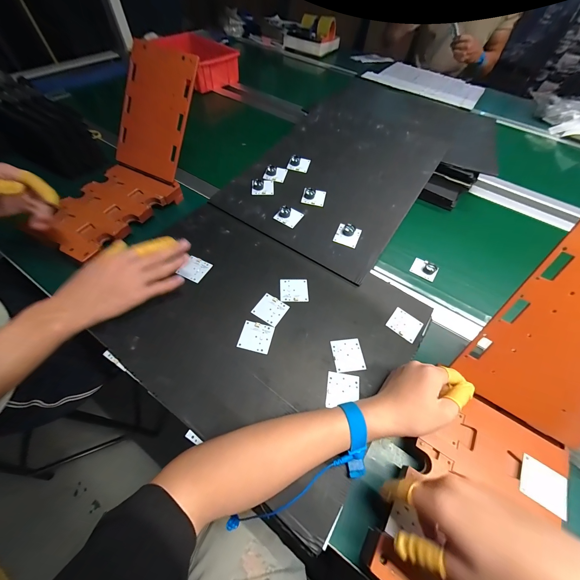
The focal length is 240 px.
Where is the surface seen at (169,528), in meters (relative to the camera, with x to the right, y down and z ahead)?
(-0.105, 0.207, 0.212)

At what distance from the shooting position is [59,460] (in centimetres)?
74.3

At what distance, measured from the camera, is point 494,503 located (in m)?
0.196

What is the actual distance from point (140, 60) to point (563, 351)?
2.616 feet

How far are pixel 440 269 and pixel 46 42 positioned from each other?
5.868 ft

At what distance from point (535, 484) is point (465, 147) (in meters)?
0.681

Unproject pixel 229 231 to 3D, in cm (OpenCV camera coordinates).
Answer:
(-11.8, -11.3, 47.3)

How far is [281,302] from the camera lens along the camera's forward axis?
1.319 feet

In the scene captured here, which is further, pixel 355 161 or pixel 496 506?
pixel 355 161

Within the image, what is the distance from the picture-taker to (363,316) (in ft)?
1.304

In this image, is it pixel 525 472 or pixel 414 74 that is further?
pixel 414 74

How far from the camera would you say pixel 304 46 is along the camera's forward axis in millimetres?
1067

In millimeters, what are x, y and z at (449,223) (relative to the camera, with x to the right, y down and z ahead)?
(370, -155, 566)

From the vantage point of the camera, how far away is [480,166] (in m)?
0.590

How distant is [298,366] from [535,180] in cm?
126.9

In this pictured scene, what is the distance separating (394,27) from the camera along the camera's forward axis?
1.167 meters

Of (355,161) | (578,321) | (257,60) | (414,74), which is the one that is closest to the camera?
(578,321)

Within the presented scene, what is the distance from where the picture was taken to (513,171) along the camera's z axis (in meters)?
1.028

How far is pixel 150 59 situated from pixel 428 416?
731mm

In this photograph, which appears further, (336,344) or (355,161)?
(355,161)

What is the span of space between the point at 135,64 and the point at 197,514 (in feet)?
2.322

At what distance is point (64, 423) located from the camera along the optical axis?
68.7cm

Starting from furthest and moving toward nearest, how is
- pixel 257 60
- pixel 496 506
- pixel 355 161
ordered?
1. pixel 257 60
2. pixel 355 161
3. pixel 496 506
